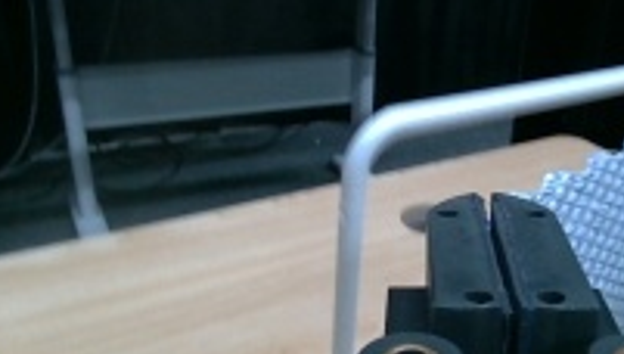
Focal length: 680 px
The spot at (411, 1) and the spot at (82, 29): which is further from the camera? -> I think the spot at (411, 1).
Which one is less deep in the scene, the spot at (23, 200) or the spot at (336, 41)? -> Looks like the spot at (23, 200).
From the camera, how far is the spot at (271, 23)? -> 2.13 m or so.
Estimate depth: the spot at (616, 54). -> Approximately 1.42 m.
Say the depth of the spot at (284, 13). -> Maybe 2.13 m.
